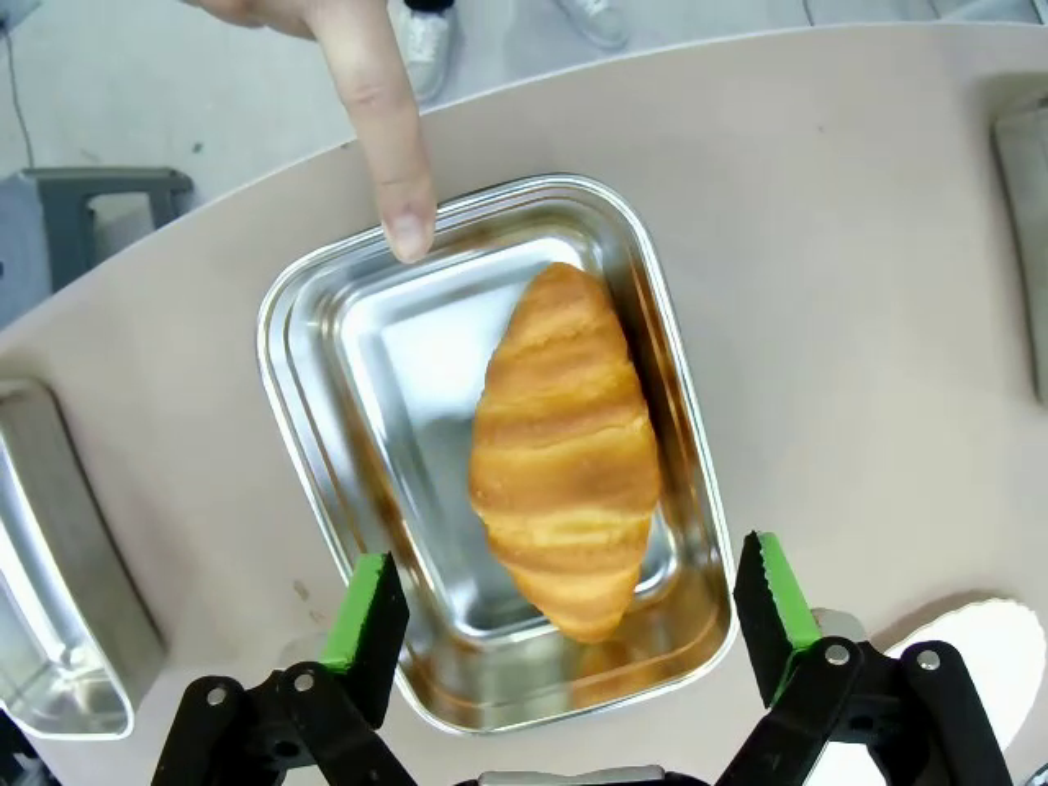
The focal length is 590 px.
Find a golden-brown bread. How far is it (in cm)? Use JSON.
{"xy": [565, 451], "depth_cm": 19.3}
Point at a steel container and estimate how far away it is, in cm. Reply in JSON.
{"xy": [328, 328], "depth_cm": 21.3}
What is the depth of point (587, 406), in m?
0.20
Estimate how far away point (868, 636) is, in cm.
26.4
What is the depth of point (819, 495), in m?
0.25
